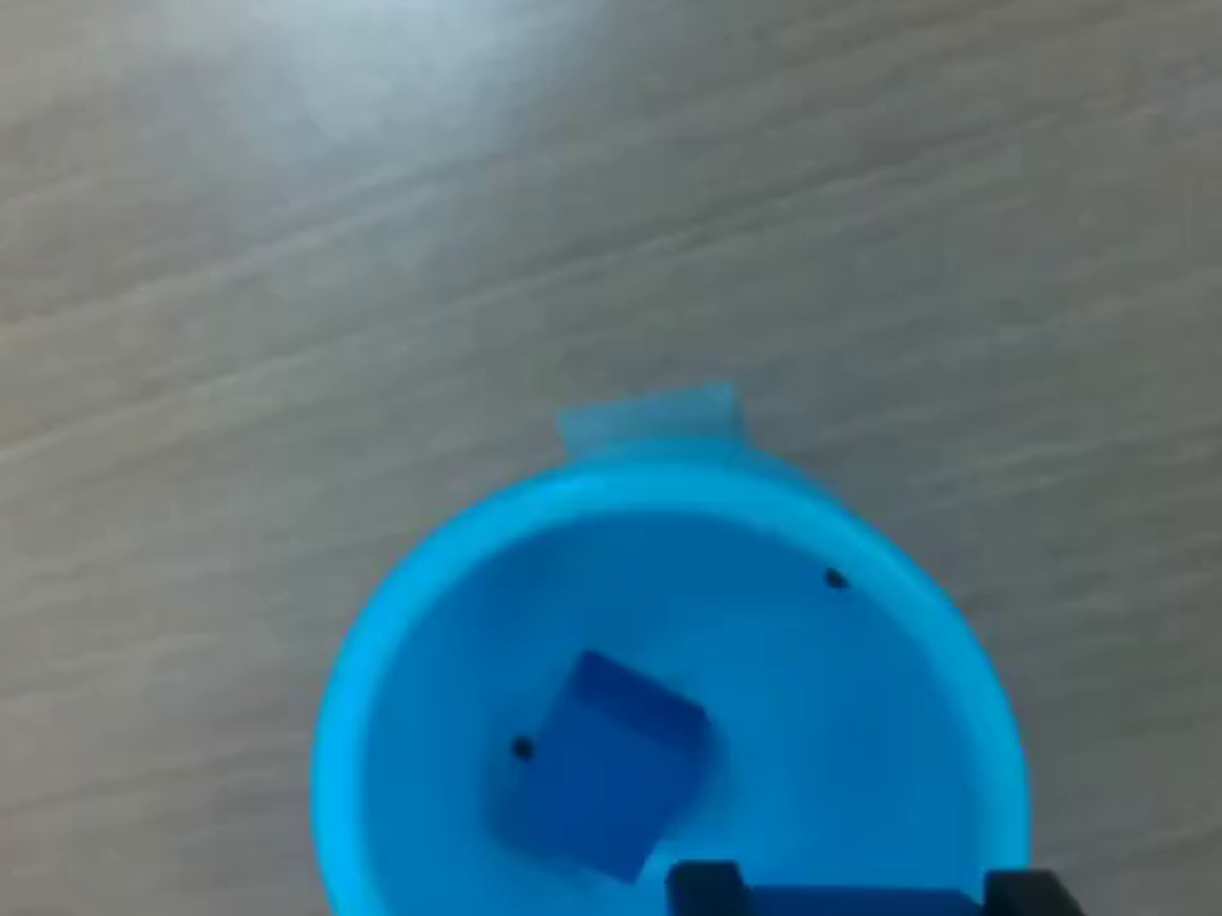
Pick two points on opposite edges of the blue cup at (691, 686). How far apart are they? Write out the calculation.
Real size ≈ 9.4 cm
Opposite edges: (315, 833), (938, 590)
Apparent size = √((938 − 315)² + (833 − 590)²) = 669 px
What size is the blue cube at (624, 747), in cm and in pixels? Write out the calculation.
Real size ≈ 3.4 cm
Opposite edges: (568, 856), (657, 685)
Apparent size = √((657 − 568)² + (856 − 685)²) = 193 px
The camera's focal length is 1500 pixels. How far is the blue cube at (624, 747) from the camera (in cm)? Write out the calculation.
Depth = focal length × real size / apparent size = 1500 × 3.4 / 193 = 26.4 cm
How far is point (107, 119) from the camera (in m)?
0.281
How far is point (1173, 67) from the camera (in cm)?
25.7
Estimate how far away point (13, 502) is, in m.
0.295
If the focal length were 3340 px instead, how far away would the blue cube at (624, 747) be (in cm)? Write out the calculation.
Depth = focal length × real size / apparent size = 3340 × 3.4 / 193 = 58.8 cm
